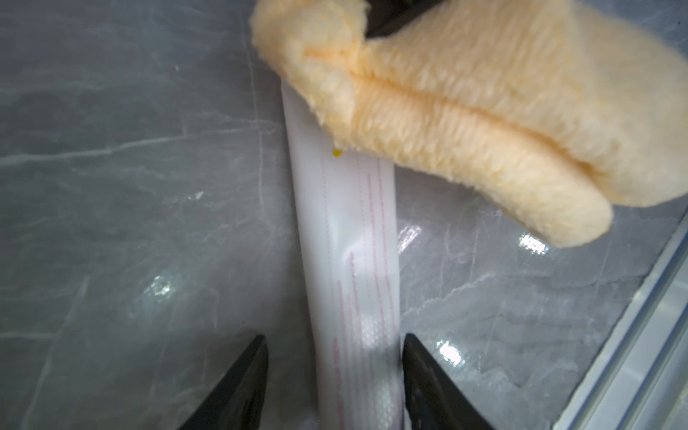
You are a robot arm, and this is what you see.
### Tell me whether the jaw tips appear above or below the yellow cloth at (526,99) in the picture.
Below

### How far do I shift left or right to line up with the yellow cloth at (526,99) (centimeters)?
Right by 4.2 centimeters

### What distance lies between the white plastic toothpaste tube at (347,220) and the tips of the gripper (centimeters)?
About 4.8 centimeters

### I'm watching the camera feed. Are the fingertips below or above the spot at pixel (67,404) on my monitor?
Above

